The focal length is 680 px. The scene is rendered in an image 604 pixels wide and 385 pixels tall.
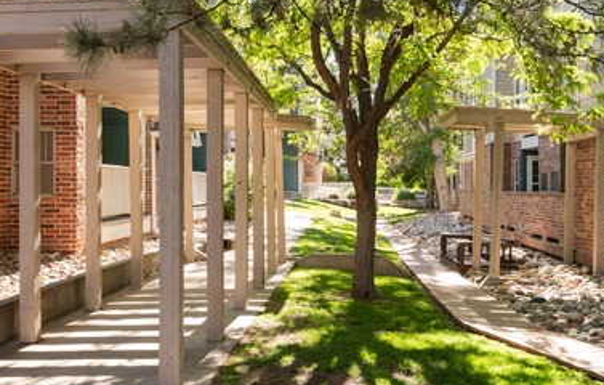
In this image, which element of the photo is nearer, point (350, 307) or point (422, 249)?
point (350, 307)

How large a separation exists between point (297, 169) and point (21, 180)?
4697 cm

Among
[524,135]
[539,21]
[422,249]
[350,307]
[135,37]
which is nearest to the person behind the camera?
[135,37]

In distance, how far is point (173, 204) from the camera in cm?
488

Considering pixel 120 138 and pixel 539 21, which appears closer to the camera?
pixel 539 21

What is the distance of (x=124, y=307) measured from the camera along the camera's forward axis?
27.7 ft

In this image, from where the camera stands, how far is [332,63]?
12.6 metres

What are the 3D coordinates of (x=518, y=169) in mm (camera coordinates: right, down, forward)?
(6913, -742, 21405)

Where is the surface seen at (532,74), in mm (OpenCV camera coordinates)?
(3004, -1534, 8697)

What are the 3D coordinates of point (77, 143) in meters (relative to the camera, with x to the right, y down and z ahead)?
(-3.77, -0.83, 11.91)

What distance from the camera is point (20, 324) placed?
22.1ft

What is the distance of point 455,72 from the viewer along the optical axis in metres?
10.9

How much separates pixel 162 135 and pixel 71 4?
1082mm

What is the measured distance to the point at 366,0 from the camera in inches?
164

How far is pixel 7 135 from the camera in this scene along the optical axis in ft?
38.7

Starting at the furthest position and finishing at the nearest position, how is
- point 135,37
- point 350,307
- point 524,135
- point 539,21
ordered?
1. point 524,135
2. point 350,307
3. point 539,21
4. point 135,37

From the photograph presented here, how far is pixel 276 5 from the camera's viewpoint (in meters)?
4.54

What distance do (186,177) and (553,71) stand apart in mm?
6397

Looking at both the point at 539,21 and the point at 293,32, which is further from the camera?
the point at 293,32

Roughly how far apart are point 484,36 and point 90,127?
4838 mm

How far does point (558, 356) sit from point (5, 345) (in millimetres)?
4985

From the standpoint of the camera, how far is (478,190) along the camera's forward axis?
11762 mm

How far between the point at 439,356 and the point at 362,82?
4526 millimetres
